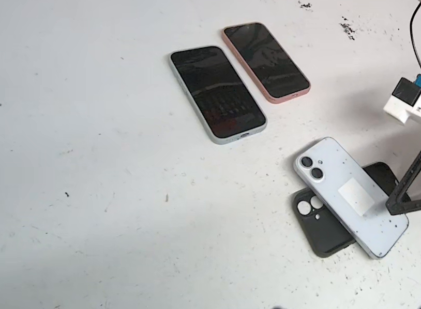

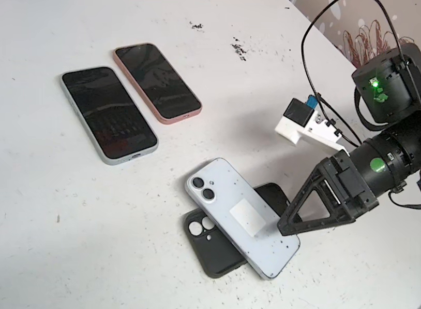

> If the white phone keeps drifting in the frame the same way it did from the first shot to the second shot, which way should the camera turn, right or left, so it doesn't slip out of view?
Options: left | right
left
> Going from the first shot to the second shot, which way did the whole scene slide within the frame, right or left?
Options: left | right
left
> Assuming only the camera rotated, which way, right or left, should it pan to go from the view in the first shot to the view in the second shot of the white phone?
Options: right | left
right
